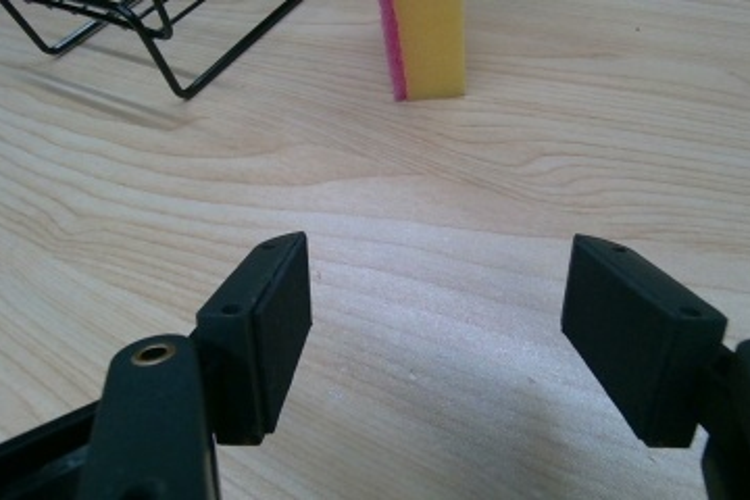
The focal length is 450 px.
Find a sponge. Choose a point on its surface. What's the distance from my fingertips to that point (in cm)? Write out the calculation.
Where the fingertips would meet: at (437, 276), depth ≈ 11.2 cm
Sponge: at (421, 21), depth ≈ 16.7 cm
Ahead = object depth − fingertip depth = 16.7 − 11.2 = 5.5 cm
Right of the fingertips ≈ -0.1 cm
Down from the fingertips ≈ -9.1 cm
Distance = √(ahead² + right² + down²) = √(5.5² + (-0.1)² + (-9.1)²) = 10.6 cm
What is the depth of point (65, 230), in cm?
18.0
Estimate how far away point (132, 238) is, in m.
0.173
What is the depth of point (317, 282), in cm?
15.2
